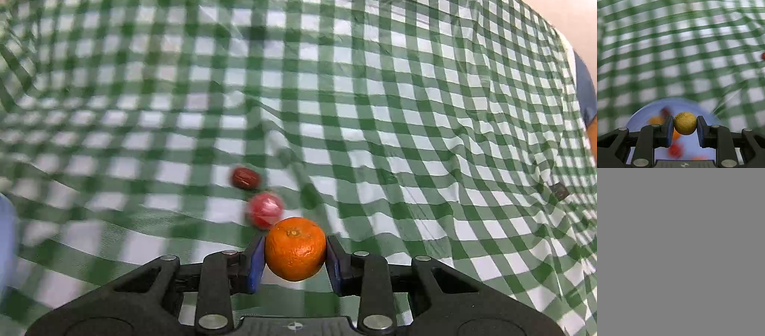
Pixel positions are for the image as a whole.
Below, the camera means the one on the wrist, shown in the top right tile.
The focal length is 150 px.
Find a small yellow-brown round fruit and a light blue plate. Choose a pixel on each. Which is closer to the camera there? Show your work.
Small yellow-brown round fruit: at (685, 123), depth ≈ 12.5 cm
Light blue plate: at (642, 115), depth ≈ 28.3 cm
Depths: 12.5 < 28.3
Answer: small yellow-brown round fruit
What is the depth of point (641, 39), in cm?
43.3
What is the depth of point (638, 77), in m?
0.355
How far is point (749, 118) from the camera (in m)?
0.285
